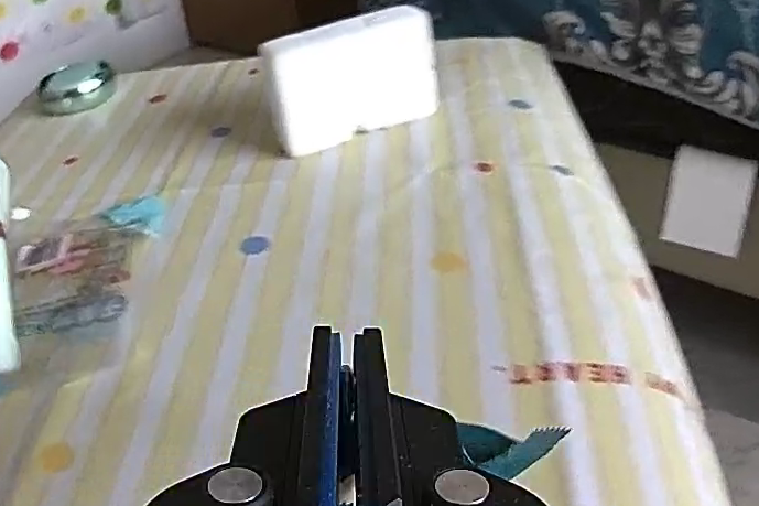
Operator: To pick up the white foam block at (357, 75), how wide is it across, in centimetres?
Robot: 6.7
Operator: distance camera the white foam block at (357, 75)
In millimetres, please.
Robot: 393
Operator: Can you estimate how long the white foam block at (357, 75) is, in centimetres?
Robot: 10.3
